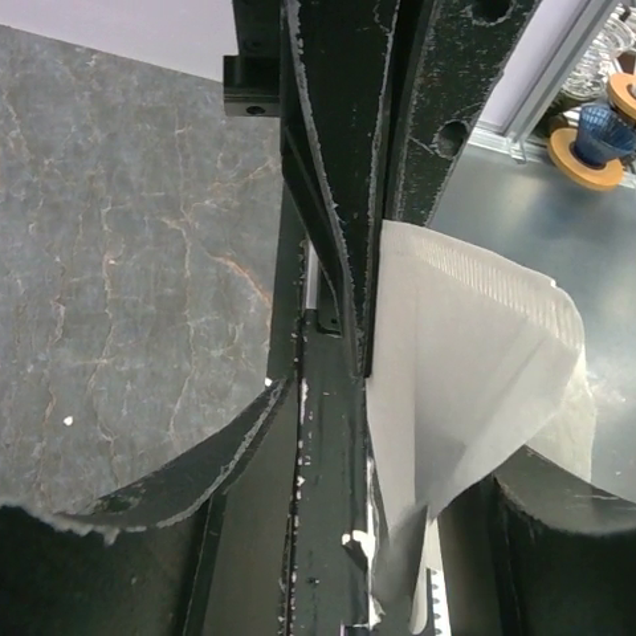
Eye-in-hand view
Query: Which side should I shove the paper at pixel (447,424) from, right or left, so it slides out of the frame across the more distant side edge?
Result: right
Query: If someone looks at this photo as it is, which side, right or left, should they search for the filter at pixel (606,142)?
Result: right
